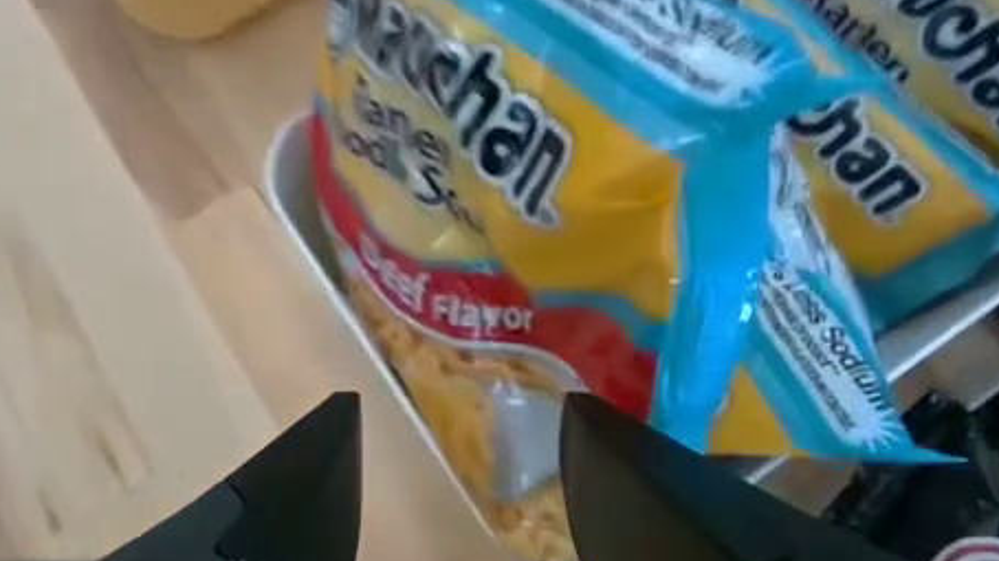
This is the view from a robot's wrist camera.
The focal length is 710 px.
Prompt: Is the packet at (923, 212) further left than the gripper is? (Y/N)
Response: N

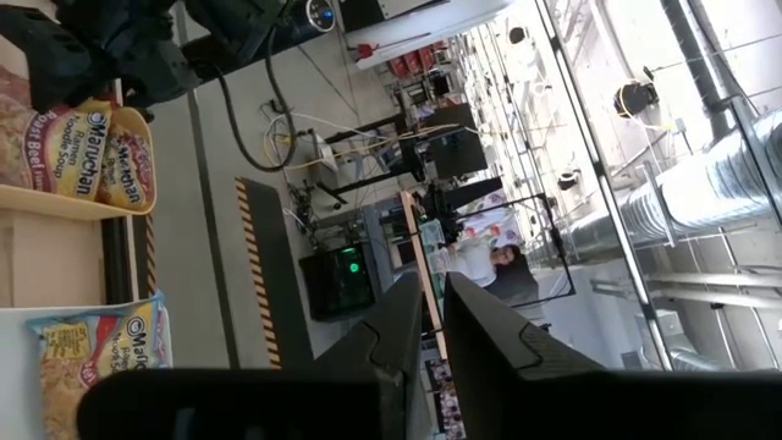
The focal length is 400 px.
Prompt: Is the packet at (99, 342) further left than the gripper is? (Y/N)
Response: Y

